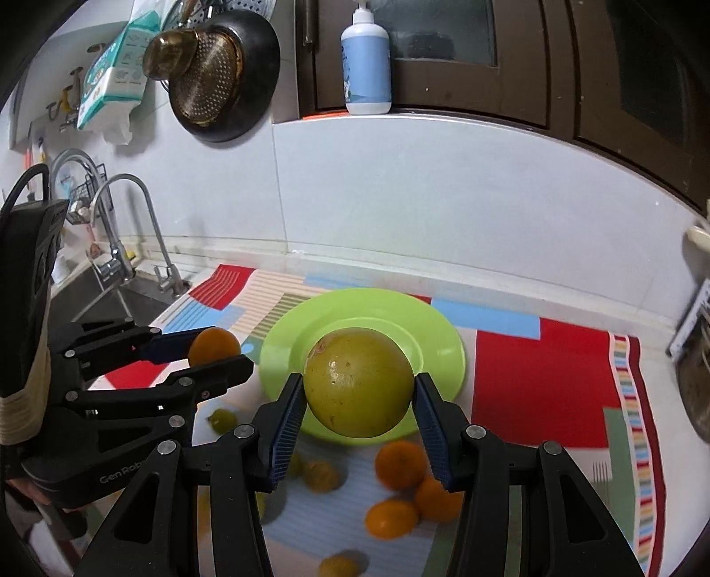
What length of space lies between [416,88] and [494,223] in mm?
211

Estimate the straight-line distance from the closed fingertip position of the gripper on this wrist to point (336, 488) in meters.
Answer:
0.126

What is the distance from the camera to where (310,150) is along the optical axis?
1.029ft

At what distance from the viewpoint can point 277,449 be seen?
7.1 cm

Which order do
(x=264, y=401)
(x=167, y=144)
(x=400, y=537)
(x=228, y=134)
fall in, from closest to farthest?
(x=400, y=537), (x=264, y=401), (x=228, y=134), (x=167, y=144)

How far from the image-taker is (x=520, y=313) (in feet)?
1.069

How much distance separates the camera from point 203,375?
11.9cm

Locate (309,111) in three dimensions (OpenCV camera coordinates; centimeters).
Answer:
(-7.5, -29.6, 33.7)

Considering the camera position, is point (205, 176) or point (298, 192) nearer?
point (298, 192)

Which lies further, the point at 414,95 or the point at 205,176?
the point at 205,176

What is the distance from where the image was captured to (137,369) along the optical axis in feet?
0.887

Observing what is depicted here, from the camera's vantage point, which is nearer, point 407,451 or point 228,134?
point 407,451

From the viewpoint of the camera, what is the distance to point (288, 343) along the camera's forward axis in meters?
0.301

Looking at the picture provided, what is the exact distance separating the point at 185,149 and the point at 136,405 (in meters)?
0.480

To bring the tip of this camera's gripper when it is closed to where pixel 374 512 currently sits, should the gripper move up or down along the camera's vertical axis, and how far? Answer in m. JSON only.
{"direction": "down", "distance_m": 0.108}

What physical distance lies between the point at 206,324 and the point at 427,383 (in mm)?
350

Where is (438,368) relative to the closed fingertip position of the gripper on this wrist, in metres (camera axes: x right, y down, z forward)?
(0.080, 0.028, 0.137)

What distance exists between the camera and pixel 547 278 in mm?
306

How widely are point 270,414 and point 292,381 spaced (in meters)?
0.024

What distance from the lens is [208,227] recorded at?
0.455 m

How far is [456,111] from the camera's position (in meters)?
0.278

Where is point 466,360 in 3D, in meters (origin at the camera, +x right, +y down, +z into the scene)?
(0.122, 0.062, 0.289)

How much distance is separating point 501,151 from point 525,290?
182 millimetres

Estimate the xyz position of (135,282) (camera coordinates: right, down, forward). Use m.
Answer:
(-0.552, -0.056, 0.507)

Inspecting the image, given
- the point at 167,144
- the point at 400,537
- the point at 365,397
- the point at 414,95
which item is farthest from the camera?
the point at 167,144

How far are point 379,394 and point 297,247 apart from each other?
1.173 ft

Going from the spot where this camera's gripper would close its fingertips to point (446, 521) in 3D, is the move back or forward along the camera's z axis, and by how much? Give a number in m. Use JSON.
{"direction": "forward", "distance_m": 0.026}
